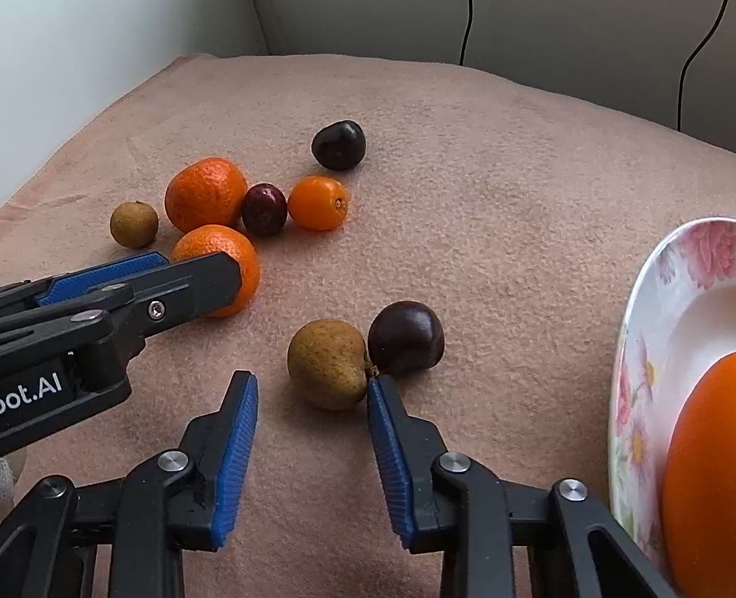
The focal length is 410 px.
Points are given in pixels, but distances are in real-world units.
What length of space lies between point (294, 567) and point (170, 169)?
231 millimetres

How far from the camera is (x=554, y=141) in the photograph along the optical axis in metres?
0.201

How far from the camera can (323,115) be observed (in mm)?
235

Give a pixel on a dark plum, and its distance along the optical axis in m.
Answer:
[406, 338], 0.129 m

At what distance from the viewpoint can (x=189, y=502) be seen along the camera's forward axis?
0.216 ft

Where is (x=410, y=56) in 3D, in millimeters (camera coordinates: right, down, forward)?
(56, -263, 388)

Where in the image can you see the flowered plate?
[700,275]

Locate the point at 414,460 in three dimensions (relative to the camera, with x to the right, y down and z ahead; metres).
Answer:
(0.011, 0.035, 0.084)

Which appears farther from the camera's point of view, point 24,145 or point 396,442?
point 24,145

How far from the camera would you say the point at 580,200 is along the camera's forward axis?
0.174 meters

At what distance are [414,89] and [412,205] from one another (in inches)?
4.32

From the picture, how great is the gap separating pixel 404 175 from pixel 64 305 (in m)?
0.162

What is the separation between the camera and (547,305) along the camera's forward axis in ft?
0.485

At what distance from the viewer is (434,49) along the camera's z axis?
0.368 metres

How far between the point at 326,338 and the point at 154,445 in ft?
0.254

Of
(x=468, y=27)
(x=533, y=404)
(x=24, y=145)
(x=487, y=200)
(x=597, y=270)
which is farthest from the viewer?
(x=468, y=27)

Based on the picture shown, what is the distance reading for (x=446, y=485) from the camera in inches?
2.98

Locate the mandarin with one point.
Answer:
(245, 260)

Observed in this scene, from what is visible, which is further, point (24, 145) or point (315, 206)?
point (24, 145)

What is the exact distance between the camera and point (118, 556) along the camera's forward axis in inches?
1.81
